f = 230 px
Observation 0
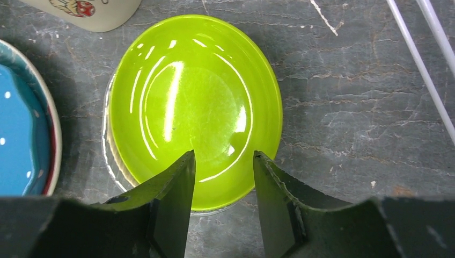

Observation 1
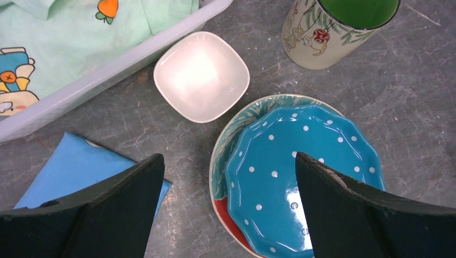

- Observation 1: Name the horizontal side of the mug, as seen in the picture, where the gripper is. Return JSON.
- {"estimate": "left"}
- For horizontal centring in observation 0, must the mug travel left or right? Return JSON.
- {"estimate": "right"}
